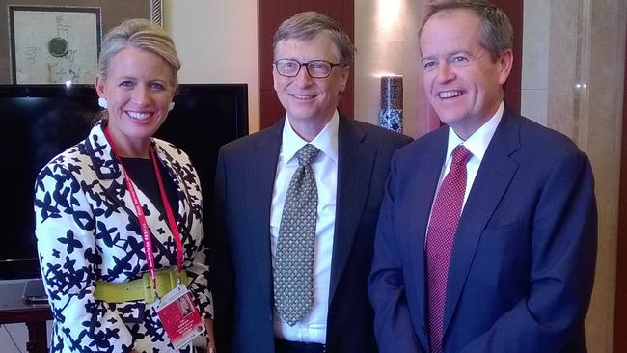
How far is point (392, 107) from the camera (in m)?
3.51
